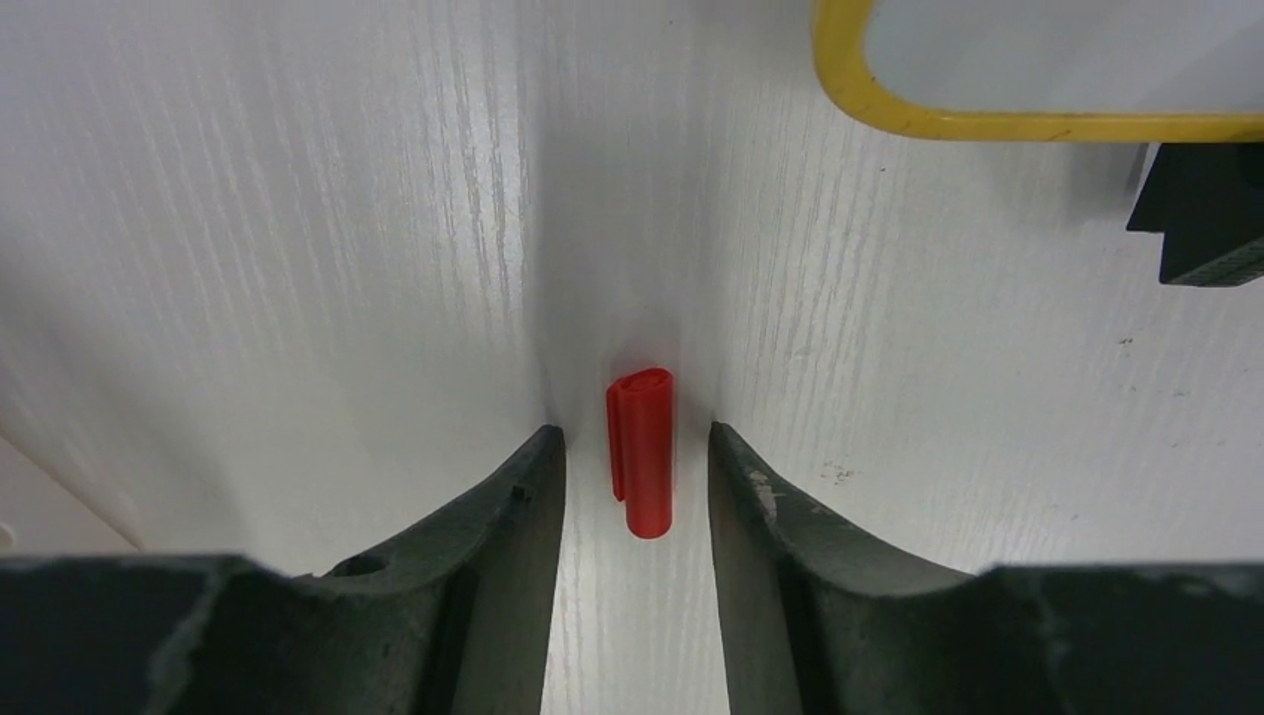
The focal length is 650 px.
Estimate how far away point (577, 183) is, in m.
0.12
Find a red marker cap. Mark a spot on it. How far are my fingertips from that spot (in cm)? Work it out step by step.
Where the fingertips would meet: at (633, 440), depth ≈ 14.9 cm
Red marker cap: at (638, 395), depth ≈ 13.8 cm
Ahead = object depth - fingertip depth = 13.8 - 14.9 = -1.1 cm
Right of the fingertips ≈ 0.1 cm
Down from the fingertips ≈ -1.1 cm
Total distance = √(ahead² + right² + down²) = √((-1.1)² + 0.1² + (-1.1)²) = 1.6 cm
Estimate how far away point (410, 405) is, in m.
0.15
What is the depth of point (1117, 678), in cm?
3.0
